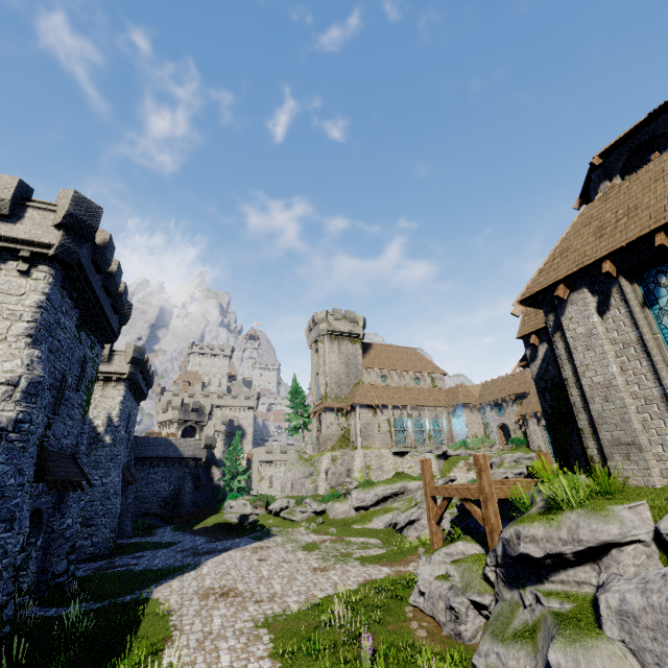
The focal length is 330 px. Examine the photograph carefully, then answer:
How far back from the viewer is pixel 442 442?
154ft

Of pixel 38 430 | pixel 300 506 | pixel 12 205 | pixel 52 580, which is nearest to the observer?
pixel 38 430

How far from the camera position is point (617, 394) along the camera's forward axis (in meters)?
8.86

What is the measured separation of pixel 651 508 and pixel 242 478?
46.4 m

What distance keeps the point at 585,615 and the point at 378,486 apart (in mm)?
25703

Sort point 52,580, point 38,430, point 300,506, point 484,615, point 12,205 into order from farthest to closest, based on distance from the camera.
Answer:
1. point 300,506
2. point 52,580
3. point 12,205
4. point 38,430
5. point 484,615

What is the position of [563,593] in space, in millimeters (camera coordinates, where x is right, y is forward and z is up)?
(4826, 7035, -5463)

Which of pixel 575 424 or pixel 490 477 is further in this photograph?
pixel 575 424

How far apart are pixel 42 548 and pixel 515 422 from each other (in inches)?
1767

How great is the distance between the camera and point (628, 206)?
9758mm

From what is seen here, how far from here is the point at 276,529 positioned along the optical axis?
29938 millimetres

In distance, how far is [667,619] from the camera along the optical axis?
16.9 ft

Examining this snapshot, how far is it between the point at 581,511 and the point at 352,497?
86.6 ft

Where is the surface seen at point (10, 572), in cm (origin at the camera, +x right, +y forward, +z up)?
(-1050, 1086, -775)

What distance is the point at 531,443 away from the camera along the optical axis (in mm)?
36562

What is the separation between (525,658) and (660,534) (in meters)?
3.73

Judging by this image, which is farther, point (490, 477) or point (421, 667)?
point (490, 477)

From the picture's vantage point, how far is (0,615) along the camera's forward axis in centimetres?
1046

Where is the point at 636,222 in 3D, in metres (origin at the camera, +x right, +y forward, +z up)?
(8.15, 9.01, 3.00)

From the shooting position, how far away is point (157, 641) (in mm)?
10422

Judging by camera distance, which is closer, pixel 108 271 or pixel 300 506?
pixel 108 271

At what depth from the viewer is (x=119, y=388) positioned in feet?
101

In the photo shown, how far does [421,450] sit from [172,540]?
91.3 feet
